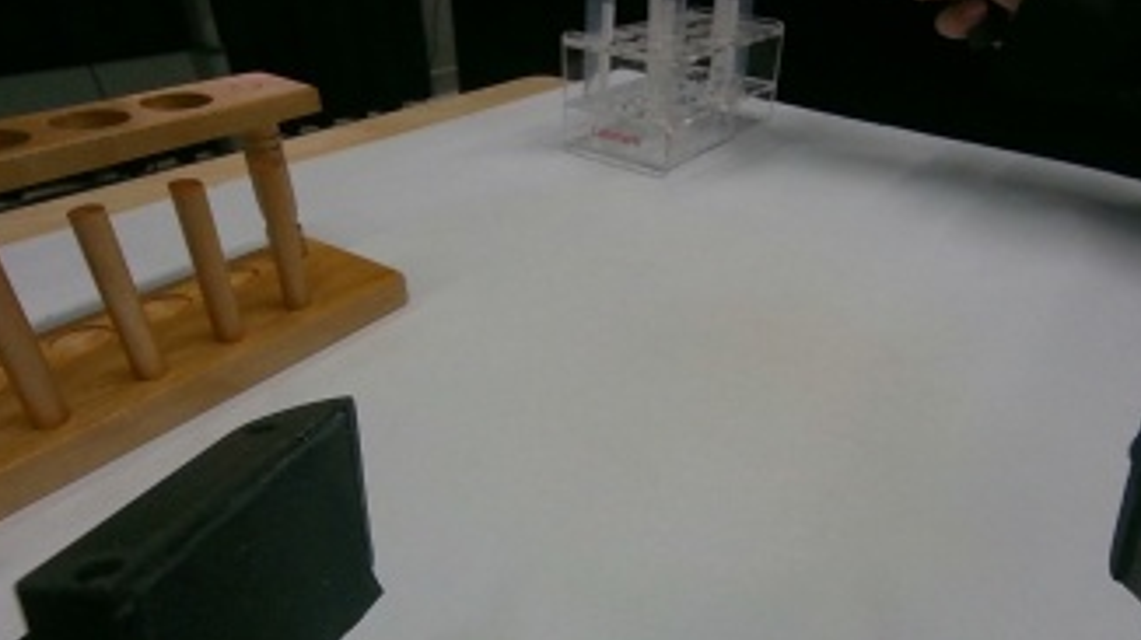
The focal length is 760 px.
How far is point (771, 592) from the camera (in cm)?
21.3
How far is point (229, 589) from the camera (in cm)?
6.6
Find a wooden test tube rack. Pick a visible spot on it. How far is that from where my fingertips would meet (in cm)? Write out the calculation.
Where the fingertips would meet: at (733, 450), depth ≈ 11.4 cm
Wooden test tube rack: at (78, 389), depth ≈ 24.5 cm
Ahead = object depth - fingertip depth = 24.5 - 11.4 = 13.1 cm
Right of the fingertips ≈ -20.1 cm
Down from the fingertips ≈ -1.1 cm
Straight-line distance = sqrt(ahead^2 + right^2 + down^2) = sqrt(13.1^2 + (-20.1)^2 + (-1.1)^2) = 24.0 cm
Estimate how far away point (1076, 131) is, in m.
0.573
